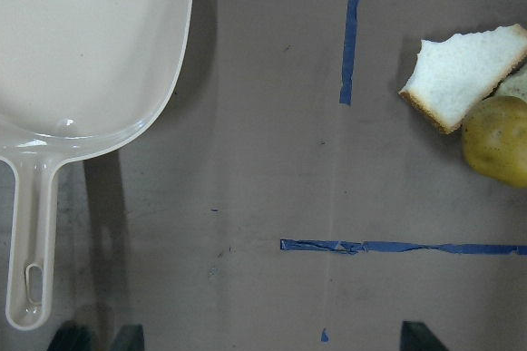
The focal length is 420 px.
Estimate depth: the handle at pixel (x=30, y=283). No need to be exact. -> 32 cm
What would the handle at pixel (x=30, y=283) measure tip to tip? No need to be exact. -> 14 cm
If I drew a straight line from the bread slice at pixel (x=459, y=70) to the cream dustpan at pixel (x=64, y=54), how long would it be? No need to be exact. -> 35 cm
